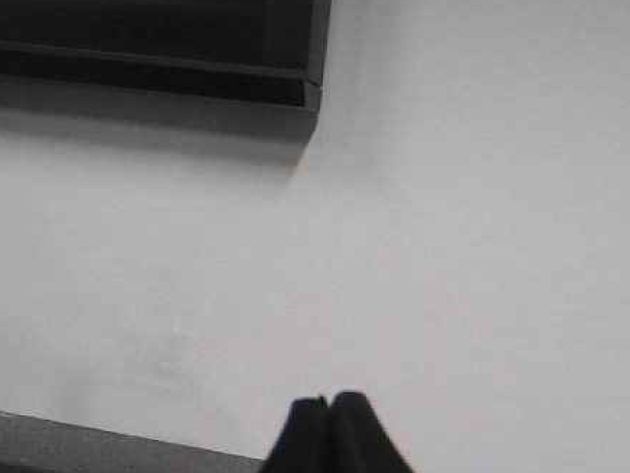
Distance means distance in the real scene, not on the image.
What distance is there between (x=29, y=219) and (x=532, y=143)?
451mm

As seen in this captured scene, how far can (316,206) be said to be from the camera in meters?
0.614

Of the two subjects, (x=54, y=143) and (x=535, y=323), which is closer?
(x=535, y=323)

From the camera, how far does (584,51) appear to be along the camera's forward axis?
1.843 feet

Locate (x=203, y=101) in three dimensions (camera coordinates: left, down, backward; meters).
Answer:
(0.096, -0.117, -0.621)

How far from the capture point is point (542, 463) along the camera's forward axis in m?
0.601

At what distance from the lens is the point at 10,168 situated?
65.7cm

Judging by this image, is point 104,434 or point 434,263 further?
point 104,434

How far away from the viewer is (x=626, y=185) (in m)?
0.569

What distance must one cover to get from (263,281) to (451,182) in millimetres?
187

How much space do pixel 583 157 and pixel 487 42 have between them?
0.399 ft

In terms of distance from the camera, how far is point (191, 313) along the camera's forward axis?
0.642m

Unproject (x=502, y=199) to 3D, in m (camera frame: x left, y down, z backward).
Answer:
(-0.157, -0.031, -0.587)

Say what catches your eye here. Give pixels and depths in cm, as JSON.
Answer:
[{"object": "dark range hood", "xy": [103, 10], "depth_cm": 57.8}]

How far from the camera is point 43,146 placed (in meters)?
0.650

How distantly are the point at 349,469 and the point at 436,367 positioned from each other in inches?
21.33

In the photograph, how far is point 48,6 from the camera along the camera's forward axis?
586 mm
